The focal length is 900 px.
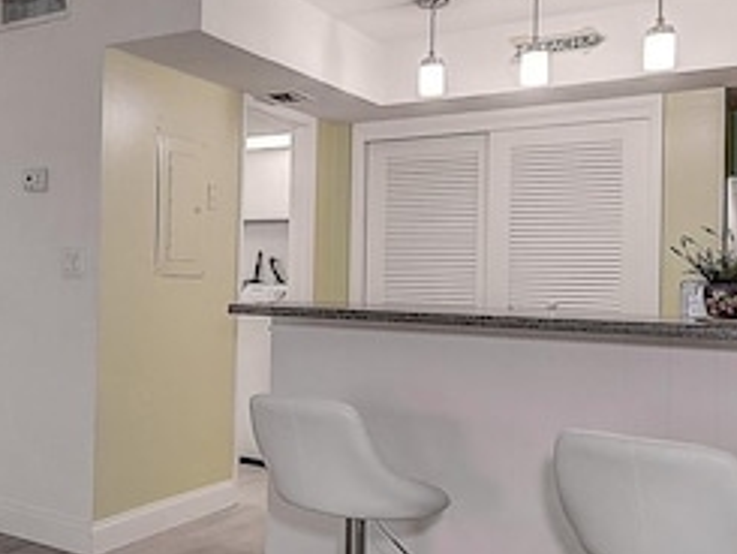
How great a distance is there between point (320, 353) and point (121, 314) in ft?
3.80

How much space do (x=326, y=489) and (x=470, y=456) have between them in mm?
697

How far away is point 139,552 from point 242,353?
1946 millimetres

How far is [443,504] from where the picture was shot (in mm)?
2574

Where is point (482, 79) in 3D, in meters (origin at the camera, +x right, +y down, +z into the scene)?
(0.56, -1.06, 5.10)

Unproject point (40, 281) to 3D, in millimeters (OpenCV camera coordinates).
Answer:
(-1510, 24, 3946)

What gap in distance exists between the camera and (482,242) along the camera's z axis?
215 inches

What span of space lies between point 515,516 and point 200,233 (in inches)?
86.6

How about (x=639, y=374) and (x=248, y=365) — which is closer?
(x=639, y=374)

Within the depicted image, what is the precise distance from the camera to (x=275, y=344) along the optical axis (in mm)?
3386

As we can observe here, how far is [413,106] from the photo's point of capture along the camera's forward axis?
5.34 metres

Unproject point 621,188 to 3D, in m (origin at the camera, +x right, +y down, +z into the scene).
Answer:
(1.24, -0.46, 5.14)

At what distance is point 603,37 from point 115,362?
2.87 m

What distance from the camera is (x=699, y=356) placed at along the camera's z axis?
9.20 ft

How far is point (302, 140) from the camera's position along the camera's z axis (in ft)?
18.1

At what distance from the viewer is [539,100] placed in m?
5.18

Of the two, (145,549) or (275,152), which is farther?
(275,152)

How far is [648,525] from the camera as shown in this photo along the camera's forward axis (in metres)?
2.11

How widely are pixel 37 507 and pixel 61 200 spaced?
1410 mm

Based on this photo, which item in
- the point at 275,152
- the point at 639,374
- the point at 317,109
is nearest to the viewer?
the point at 639,374

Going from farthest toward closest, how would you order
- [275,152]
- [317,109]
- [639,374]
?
[275,152]
[317,109]
[639,374]

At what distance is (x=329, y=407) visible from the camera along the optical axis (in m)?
2.47

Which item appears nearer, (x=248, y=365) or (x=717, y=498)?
(x=717, y=498)
